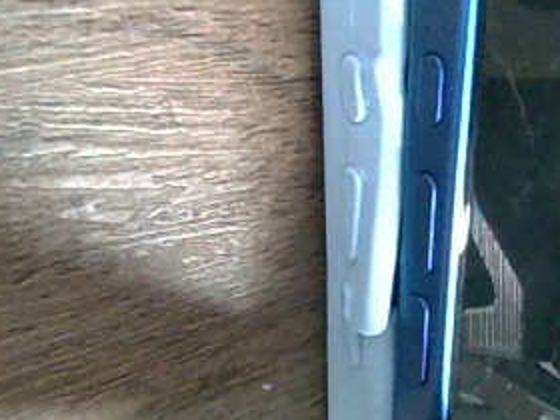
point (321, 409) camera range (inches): 4.1
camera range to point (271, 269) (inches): 3.5
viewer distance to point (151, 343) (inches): 3.2
